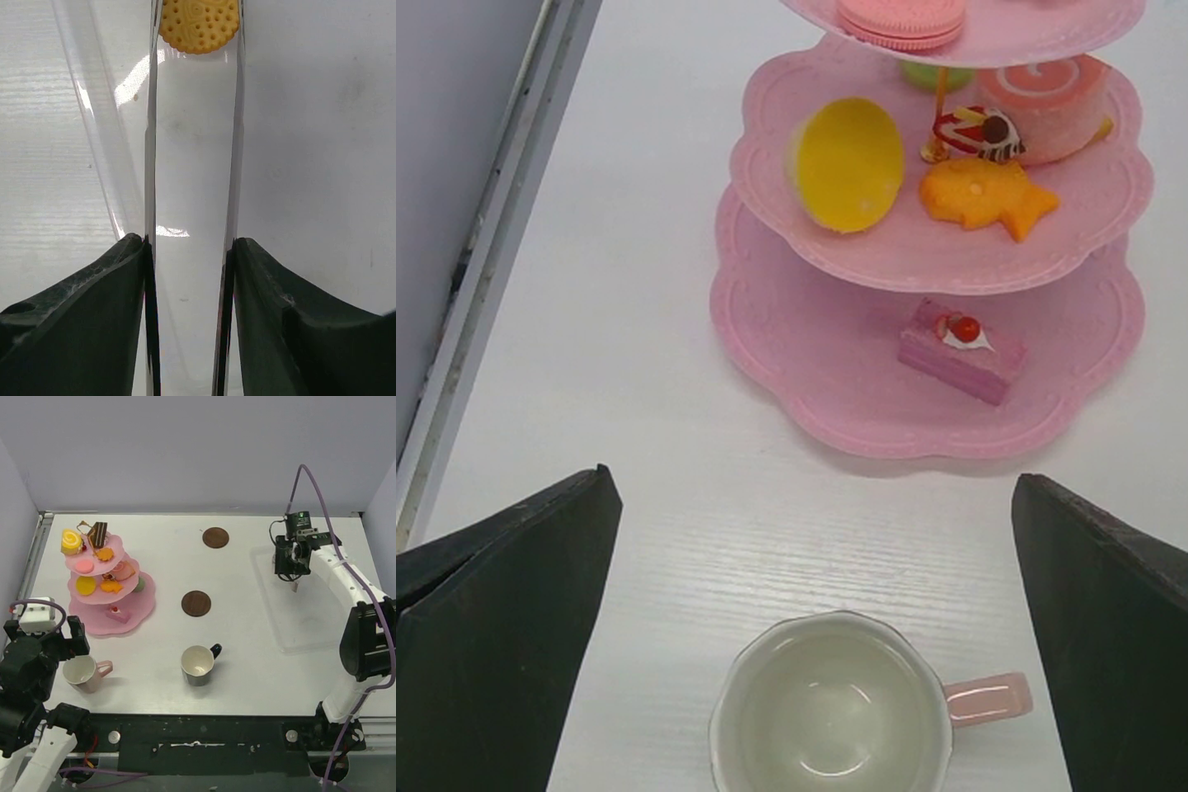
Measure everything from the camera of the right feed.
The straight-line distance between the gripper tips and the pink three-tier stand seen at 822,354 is 27.8cm.
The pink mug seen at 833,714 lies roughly 17.1cm from the fingertips.
